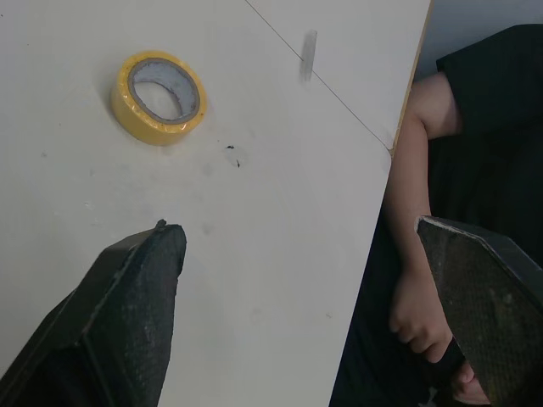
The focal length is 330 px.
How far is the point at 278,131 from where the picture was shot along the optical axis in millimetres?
251

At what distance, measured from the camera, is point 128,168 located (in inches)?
6.86

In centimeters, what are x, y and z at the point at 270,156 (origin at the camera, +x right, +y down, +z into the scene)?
(-0.1, -3.5, 23.9)

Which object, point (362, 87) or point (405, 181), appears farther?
point (405, 181)

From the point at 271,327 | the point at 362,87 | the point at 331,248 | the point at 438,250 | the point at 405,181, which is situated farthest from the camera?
the point at 405,181

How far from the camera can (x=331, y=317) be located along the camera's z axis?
0.237 metres

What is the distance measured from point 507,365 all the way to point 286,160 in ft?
0.649

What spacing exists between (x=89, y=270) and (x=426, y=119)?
1.724ft

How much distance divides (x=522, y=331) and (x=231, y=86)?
0.216 metres

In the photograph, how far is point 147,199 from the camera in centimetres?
17.6

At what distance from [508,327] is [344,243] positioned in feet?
0.670

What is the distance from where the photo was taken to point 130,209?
169mm

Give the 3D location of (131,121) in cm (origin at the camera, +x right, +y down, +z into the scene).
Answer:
(-7.1, -4.2, 16.9)

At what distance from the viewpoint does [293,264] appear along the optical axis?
0.744ft

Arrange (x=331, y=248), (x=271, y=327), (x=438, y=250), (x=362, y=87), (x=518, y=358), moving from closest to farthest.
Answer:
(x=518, y=358)
(x=438, y=250)
(x=271, y=327)
(x=331, y=248)
(x=362, y=87)

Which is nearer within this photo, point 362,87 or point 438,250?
point 438,250

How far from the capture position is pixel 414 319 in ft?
1.456

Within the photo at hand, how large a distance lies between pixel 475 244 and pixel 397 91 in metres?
0.381

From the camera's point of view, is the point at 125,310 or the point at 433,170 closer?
the point at 125,310

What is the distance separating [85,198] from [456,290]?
0.511 ft

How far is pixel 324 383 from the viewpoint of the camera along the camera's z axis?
0.217 m

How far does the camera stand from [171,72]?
0.189 meters

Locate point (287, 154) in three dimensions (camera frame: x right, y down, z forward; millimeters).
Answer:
(12, -38, 250)
